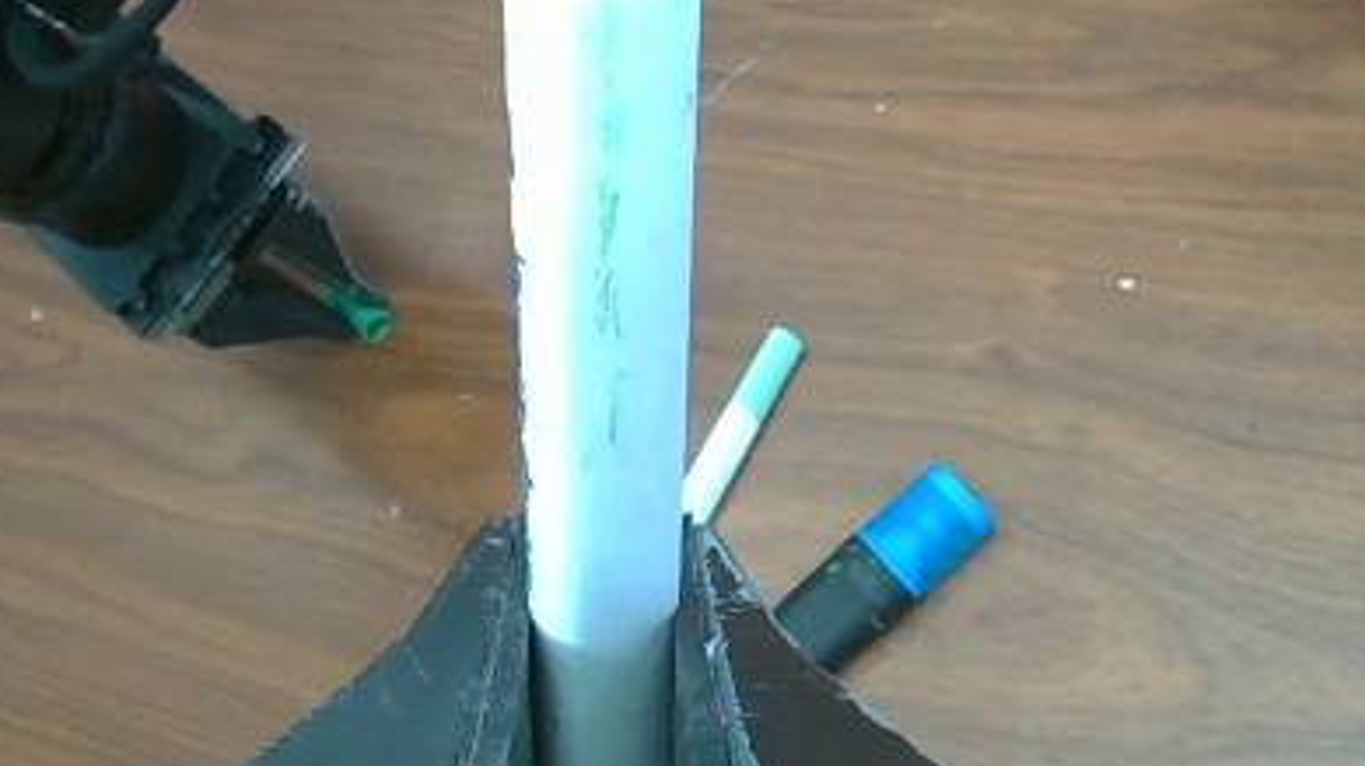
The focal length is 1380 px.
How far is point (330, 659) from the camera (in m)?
0.471
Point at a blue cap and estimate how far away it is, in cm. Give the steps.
Position in the image: (936, 522)
Endpoints: (887, 569), (971, 491)
Apparent size = √((971 - 887)² + (569 - 491)²) = 115 px
Physical size ≈ 3.4 cm
Depth = focal length · physical size / apparent size = 1380 · 3.4 / 115 = 40.8 cm
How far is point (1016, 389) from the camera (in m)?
0.426
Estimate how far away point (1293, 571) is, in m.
0.382
